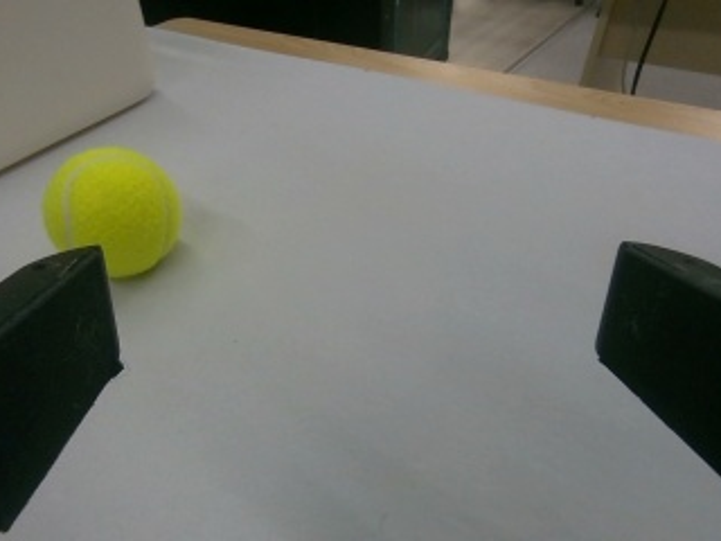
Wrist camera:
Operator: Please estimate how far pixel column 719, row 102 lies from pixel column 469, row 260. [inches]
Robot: About 53.8 in
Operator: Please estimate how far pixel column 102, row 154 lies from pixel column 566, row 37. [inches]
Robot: About 100.3 in
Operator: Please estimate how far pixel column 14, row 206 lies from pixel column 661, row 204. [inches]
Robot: About 15.9 in
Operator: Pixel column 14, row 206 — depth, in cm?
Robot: About 31.1 cm
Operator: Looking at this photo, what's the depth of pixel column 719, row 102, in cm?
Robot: About 127.1 cm
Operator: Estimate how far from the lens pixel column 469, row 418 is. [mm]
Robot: About 193 mm
